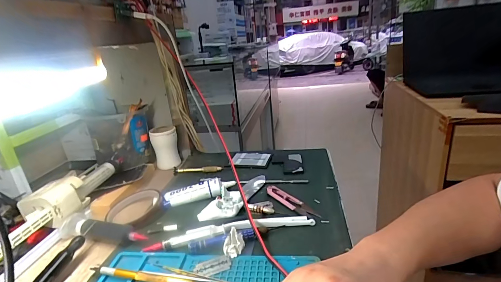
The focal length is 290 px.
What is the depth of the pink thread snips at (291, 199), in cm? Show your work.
Endpoints: (266, 187), (320, 218)
True size ≈ 9.5 cm
Size in pixels = sqrt((320 - 266)^2 + (218 - 187)^2) = 62 px
Depth = focal length * true size / size in pixels = 290 * 9.5 / 62 = 44.4 cm
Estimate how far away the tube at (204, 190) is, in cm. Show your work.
Endpoints: (163, 199), (235, 183)
True size ≈ 12.0 cm
Size in pixels = sqrt((235 - 163)^2 + (199 - 183)^2) = 74 px
Depth = focal length * true size / size in pixels = 290 * 12.0 / 74 = 47.0 cm
